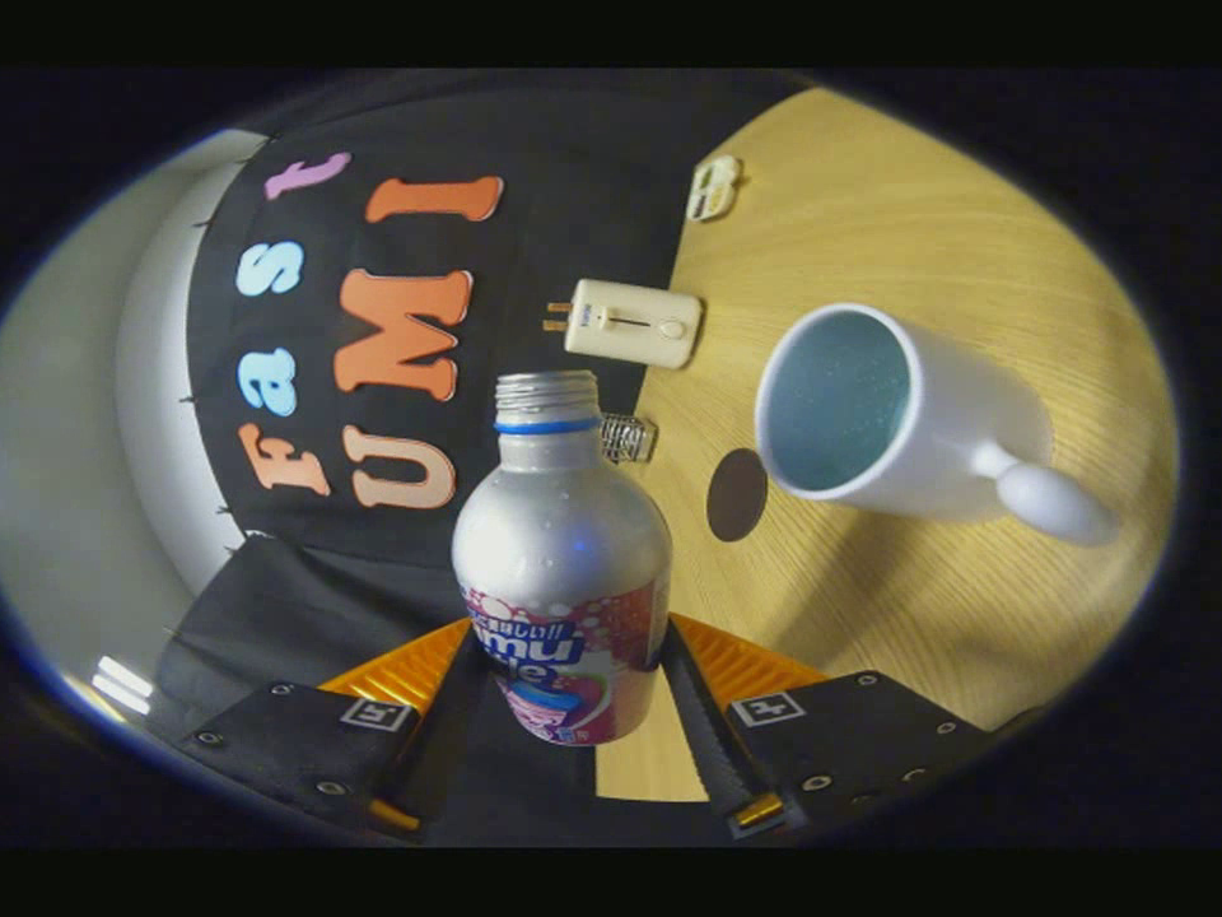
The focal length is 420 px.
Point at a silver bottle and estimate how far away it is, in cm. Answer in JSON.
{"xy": [561, 562], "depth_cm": 9.9}
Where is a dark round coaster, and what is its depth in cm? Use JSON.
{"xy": [737, 494], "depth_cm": 35.3}
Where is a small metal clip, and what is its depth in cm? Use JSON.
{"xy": [629, 438], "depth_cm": 64.2}
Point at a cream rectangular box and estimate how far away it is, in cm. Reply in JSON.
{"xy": [634, 324], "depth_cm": 46.9}
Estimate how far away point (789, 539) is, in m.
0.262
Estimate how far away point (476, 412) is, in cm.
93.3
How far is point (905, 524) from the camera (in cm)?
15.1
